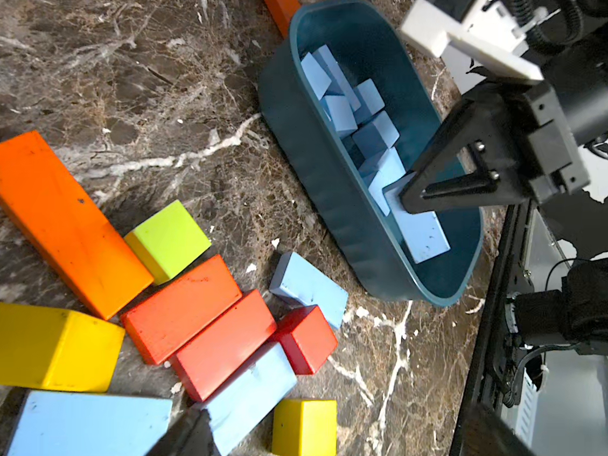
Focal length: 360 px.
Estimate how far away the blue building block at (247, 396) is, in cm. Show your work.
True size ≈ 3.1 cm
Edges: (229, 378), (265, 414)
Size in pixels = √((265 − 229)² + (414 − 378)²) = 51 px
Distance from the camera = focal length × true size / size in pixels = 360 × 3.1 / 51 = 21.9 cm
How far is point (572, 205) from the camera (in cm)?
70.0
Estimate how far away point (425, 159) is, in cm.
23.4
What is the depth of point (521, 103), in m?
0.19
